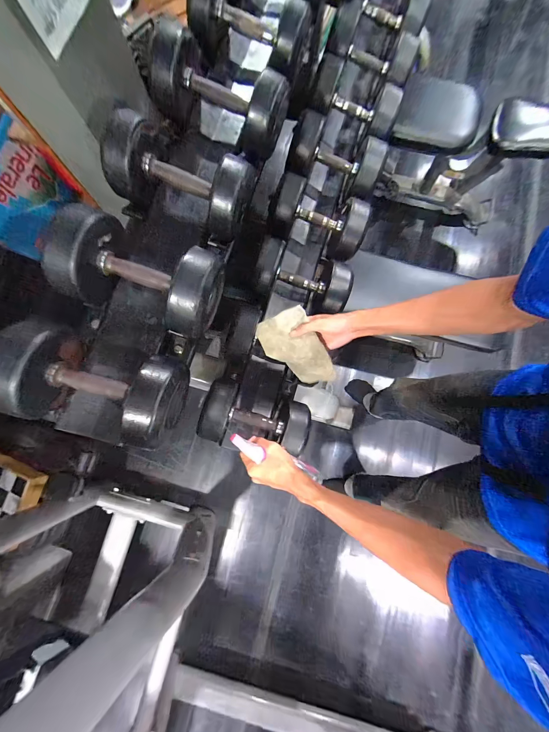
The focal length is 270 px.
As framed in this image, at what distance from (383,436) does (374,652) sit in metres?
0.966

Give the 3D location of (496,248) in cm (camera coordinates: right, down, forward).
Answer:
(127.8, -67.7, 157.5)

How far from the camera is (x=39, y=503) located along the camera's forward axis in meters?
0.953

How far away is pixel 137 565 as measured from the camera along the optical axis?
122.2 centimetres

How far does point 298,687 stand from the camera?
3.757 ft

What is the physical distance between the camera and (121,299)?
54.0 cm

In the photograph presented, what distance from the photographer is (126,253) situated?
56.2 centimetres

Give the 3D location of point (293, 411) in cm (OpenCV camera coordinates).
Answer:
(5.2, 12.3, 73.4)

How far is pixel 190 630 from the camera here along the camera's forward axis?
3.882ft

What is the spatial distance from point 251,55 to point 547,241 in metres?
0.814

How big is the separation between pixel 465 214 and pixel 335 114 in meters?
1.070

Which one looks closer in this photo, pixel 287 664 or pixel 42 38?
pixel 42 38

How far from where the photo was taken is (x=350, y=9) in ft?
3.097

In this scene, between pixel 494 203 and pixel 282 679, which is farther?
pixel 494 203

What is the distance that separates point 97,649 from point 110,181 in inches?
34.95

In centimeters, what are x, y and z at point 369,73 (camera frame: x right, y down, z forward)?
(36.7, -112.4, 105.0)

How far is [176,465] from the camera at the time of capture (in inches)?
50.90

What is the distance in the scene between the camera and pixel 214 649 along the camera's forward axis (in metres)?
1.181

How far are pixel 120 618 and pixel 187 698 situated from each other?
93.7cm

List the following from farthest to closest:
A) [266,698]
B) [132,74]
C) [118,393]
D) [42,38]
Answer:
[266,698], [132,74], [42,38], [118,393]

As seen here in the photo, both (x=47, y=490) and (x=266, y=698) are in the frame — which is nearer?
(x=47, y=490)

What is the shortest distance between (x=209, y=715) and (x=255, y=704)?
23.1cm

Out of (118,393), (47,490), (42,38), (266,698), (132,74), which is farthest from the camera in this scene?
(266,698)
